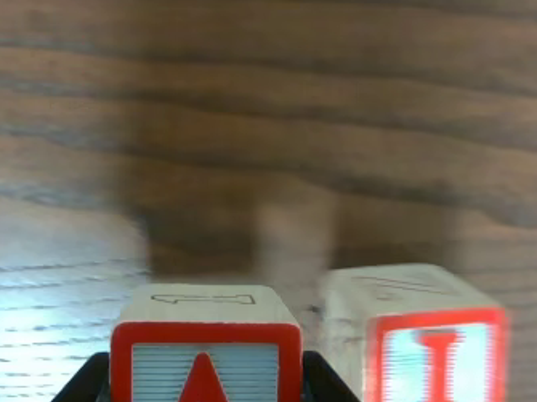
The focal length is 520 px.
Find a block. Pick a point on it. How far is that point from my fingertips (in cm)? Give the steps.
Where the fingertips would meet: at (195, 380), depth ≈ 9.5 cm
Block: at (205, 338), depth ≈ 8.0 cm
Ahead = object depth − fingertip depth = 8.0 − 9.5 = -1.5 cm
Right of the fingertips ≈ 0.2 cm
Down from the fingertips ≈ -1.2 cm
Straight-line distance = √(ahead² + right² + down²) = √((-1.5)² + 0.2² + (-1.2)²) = 1.9 cm
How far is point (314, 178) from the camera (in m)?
0.13
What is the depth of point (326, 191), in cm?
13.2
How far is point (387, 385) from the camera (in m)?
0.11
